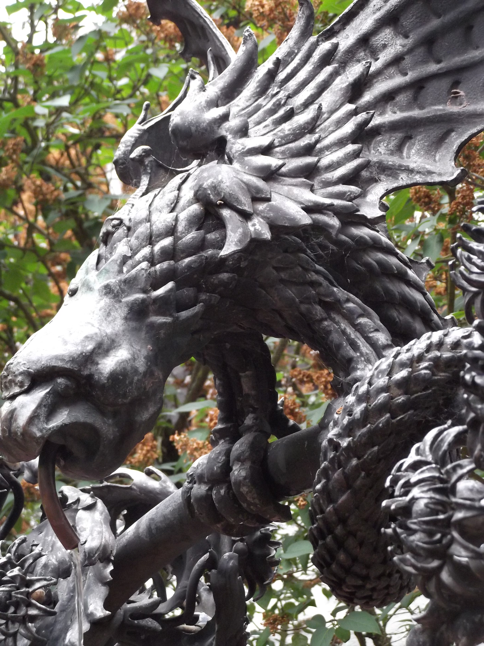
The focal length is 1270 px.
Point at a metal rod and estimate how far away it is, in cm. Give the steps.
Location: (187, 529)
Edge pixels: (90, 632), (319, 442)
Size in the image = √((319 - 90)² + (632 - 442)²) = 298 px
Physical size ≈ 36.0 cm
Depth = focal length · physical size / size in the image = 1270 · 36.0 / 298 = 153.4 cm
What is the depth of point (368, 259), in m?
1.374
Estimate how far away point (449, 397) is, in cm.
124.5
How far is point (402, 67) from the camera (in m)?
1.424
